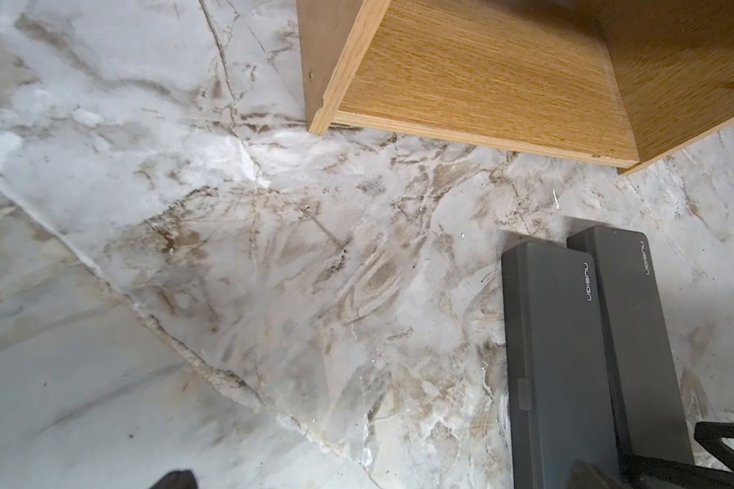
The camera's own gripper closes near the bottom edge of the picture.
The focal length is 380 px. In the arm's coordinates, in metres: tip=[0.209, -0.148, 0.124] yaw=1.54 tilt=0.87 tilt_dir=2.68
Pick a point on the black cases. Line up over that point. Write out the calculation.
Black cases: at (553, 399)
Where the gripper would land: (282, 440)
Offset right in the picture: about 0.165 m
Offset up in the picture: about 0.017 m
Picture right, in the arm's axes = (cos(yaw), sin(yaw)) = (cos(1.54), sin(1.54)) = (0.031, 1.000)
Picture up, in the arm's axes = (-sin(yaw), cos(yaw)) = (-1.000, 0.031)
Move = offset right * picture right + offset up * picture up = 0.165 * (0.031, 1.000) + 0.017 * (-1.000, 0.031) = (-0.012, 0.166) m
Target = tip + move = (0.209, -0.148) + (-0.012, 0.166) = (0.197, 0.018) m
Distance to move = sqrt((-0.012)^2 + 0.166^2) = 0.166 m
Lined up before the move (within 0.02 m)? 0.166 >= 0.02, so no
